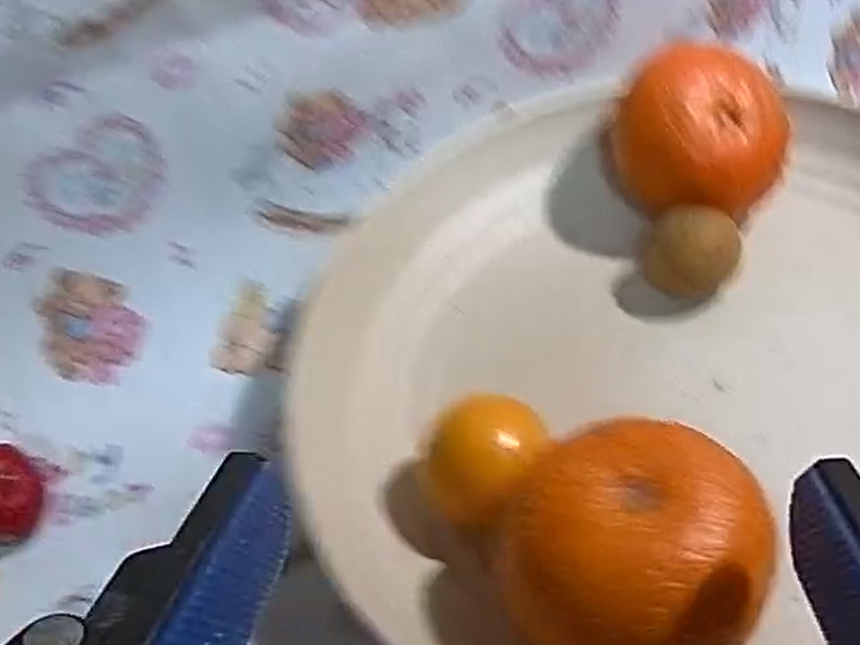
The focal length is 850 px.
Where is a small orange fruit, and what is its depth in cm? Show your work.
Pixel: (485, 440)
Endpoints: (438, 510), (514, 399)
Apparent size = sqrt((514 - 438)^2 + (510 - 399)^2) = 135 px
Real size ≈ 2.7 cm
Depth = focal length * real size / apparent size = 850 * 2.7 / 135 = 17.0 cm
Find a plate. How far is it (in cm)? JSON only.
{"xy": [493, 271], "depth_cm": 22.6}
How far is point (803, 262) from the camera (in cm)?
22.1
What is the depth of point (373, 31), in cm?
20.7
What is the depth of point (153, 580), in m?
0.08
